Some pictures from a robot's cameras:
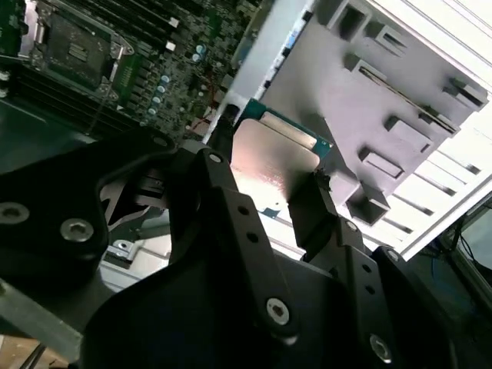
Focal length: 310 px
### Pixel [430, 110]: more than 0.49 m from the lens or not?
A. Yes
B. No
B.

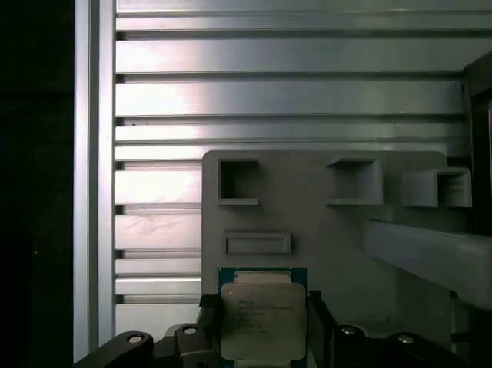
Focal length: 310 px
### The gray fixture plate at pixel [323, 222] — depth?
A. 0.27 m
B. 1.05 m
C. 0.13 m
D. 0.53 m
A.

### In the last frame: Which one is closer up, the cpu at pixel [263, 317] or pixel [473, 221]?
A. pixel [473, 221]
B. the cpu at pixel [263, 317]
B.

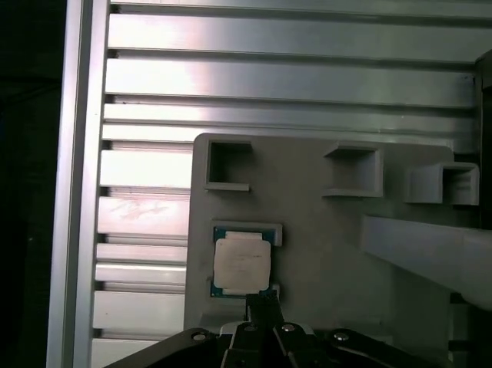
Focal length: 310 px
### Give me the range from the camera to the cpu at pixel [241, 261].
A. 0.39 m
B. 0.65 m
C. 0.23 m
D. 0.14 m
C.

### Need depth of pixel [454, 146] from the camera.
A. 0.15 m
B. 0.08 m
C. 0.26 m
C.

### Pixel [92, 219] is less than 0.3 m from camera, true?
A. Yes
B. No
A.

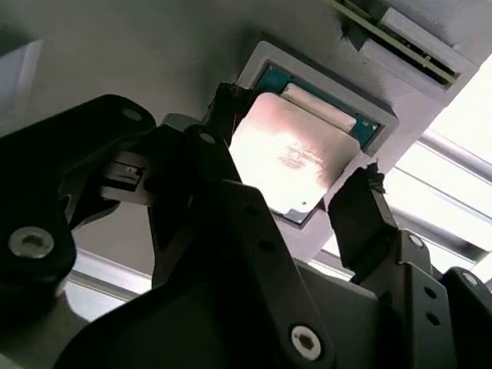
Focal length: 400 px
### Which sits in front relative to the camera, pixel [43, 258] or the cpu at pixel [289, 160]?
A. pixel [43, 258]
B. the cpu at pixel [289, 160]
A.

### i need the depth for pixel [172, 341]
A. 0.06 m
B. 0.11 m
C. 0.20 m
A.

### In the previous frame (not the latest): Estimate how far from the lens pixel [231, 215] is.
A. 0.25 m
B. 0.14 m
A.

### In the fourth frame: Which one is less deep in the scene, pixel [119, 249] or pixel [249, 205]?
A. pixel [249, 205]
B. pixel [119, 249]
A.

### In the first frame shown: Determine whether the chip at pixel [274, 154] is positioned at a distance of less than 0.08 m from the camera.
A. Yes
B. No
B.

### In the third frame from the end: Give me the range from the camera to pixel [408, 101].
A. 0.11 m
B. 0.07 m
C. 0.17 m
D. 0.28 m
D.

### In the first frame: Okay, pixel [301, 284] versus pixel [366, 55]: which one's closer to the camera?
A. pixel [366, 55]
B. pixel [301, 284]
B.

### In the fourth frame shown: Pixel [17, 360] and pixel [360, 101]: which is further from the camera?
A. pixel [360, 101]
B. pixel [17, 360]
A.

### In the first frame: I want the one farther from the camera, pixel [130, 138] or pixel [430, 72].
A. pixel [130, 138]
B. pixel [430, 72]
B.

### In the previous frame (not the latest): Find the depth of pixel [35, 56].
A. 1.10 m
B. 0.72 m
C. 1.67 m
A.

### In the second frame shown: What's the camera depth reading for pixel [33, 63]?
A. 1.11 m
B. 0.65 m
A.

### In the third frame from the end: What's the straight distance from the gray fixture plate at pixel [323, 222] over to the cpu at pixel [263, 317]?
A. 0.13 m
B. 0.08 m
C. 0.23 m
A.

